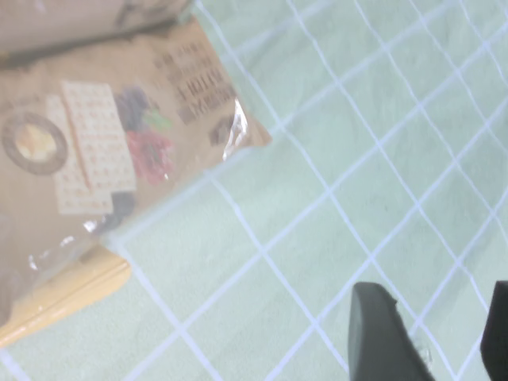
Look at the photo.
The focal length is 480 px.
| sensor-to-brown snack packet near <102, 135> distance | 15.4 cm |
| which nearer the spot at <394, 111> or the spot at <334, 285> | The spot at <334, 285> |
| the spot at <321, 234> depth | 23.9 cm |
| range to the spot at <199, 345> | 19.2 cm |
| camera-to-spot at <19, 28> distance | 13.3 cm |
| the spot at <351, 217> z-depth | 25.3 cm |
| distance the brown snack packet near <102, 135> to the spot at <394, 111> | 19.8 cm |
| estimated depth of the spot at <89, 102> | 15.5 cm |
